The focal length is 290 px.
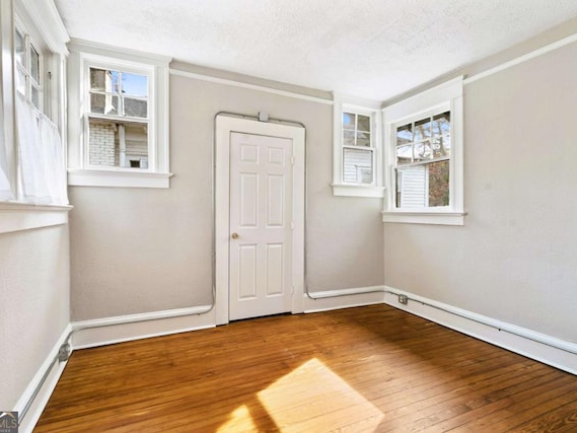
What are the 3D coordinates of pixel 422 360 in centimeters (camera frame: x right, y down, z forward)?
(112, 121, 252)

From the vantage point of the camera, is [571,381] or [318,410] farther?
[571,381]

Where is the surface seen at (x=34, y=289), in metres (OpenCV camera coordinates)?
(-1.55, 0.45, 1.74)

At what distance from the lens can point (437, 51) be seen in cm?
284

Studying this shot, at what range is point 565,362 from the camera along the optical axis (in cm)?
240

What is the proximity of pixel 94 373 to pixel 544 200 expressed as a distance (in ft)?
12.7

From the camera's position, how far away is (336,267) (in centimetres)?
386

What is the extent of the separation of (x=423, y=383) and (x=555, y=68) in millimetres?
2721

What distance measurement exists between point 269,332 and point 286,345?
350 mm

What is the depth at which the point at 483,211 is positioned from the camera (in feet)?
9.78

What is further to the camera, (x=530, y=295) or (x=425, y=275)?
(x=425, y=275)

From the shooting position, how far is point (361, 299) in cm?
401

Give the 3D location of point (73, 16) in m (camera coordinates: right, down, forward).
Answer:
(-1.71, -1.59, 2.28)

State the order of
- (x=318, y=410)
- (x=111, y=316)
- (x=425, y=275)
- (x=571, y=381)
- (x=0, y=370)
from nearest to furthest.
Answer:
(x=0, y=370) < (x=318, y=410) < (x=571, y=381) < (x=111, y=316) < (x=425, y=275)

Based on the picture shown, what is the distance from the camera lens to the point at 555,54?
97.6 inches

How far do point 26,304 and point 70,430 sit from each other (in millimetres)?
752

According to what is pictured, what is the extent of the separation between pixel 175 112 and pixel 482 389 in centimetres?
351

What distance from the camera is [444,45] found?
2.73 metres

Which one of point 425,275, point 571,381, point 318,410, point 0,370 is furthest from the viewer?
point 425,275

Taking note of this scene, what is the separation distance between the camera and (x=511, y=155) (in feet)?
9.06

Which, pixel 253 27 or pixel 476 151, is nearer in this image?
pixel 253 27

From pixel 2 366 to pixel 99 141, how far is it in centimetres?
211

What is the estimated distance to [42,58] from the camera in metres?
2.26
